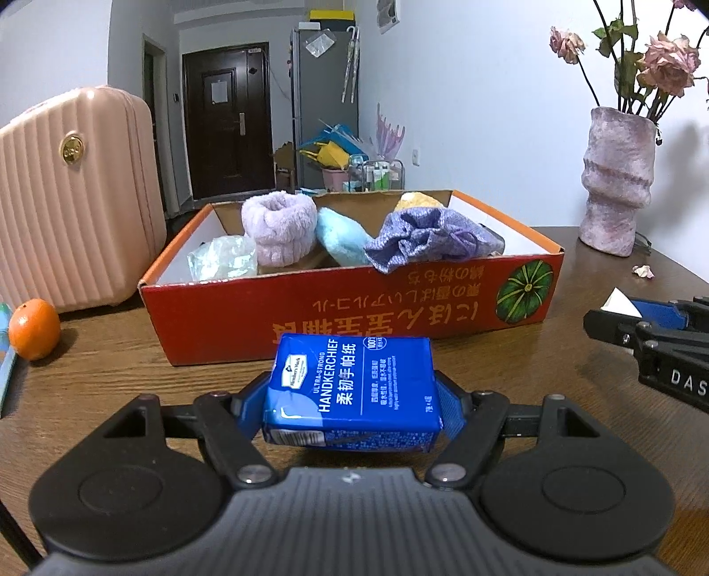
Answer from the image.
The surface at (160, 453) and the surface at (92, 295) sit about 0.308 metres from each other.
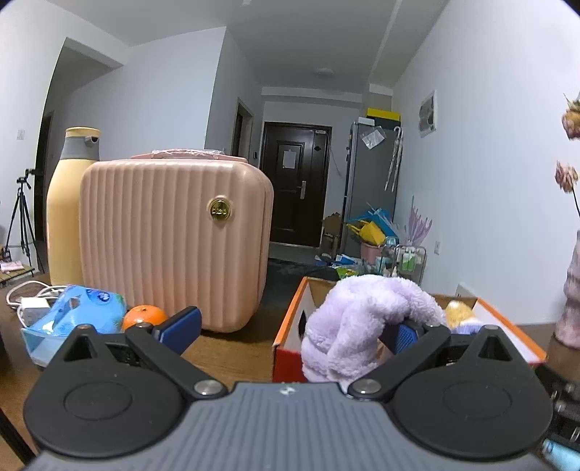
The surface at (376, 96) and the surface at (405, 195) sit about 1.658 metres from each other.
